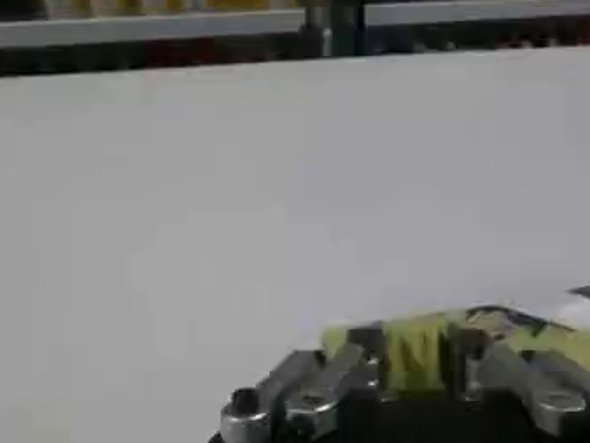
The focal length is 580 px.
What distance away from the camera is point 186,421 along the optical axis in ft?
0.77

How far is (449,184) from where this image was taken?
37.9 cm

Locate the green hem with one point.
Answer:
(417, 342)

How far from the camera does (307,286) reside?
0.30 meters

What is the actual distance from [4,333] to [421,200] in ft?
0.77

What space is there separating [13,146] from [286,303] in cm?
26.7

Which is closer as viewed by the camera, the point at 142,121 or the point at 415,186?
the point at 415,186

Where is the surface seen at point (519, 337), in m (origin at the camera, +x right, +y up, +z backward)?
(0.096, -0.050, -0.238)

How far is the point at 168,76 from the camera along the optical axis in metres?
0.56

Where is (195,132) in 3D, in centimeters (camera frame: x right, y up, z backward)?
(-7.4, 6.9, -45.8)

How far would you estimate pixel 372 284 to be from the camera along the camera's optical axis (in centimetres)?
29.5

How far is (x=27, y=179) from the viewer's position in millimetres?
400

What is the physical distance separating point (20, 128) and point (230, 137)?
0.523 ft

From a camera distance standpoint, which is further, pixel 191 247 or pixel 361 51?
pixel 361 51

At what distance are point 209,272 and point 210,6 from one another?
0.84 m

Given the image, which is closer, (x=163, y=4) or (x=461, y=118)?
(x=461, y=118)

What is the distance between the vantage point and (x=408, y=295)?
0.943 feet

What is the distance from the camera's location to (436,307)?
0.914ft
